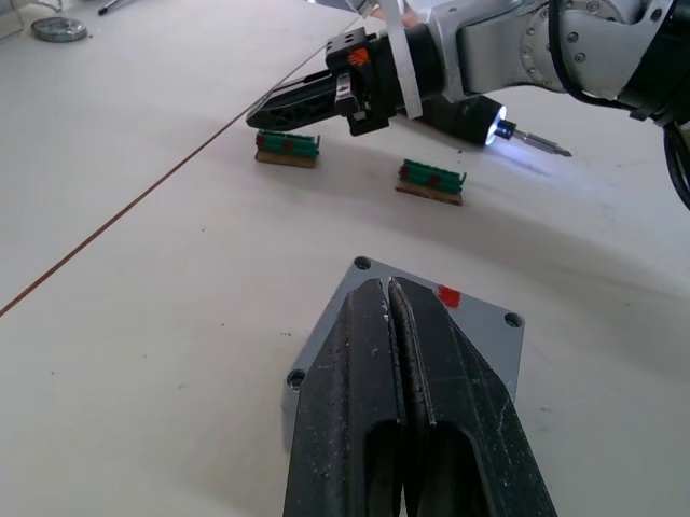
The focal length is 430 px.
Input: Where along the depth axis is the lid at (479, 323), counting from the camera? Round it.
Output: 17 cm
Input: Give the 3D distance separating the black electric screwdriver at (466, 114) and the surface at (80, 299). Round it.
Output: 32 cm
Input: Determine the additional camera distance of the surface at (161, 151) over the surface at (80, 299). Round it.
Output: 10 cm
Input: How far is the black electric screwdriver at (466, 114) from me, looking through this camera? Round it.
Output: 36 cm
Input: Please report the distance between the lens and the surface at (179, 200). Round it.
Output: 28 cm
Input: What's the depth to the surface at (222, 83)? Round it.
Output: 40 cm
Input: Can you tell how far the surface at (667, 93) is from the camera? Round it.
Output: 23 cm
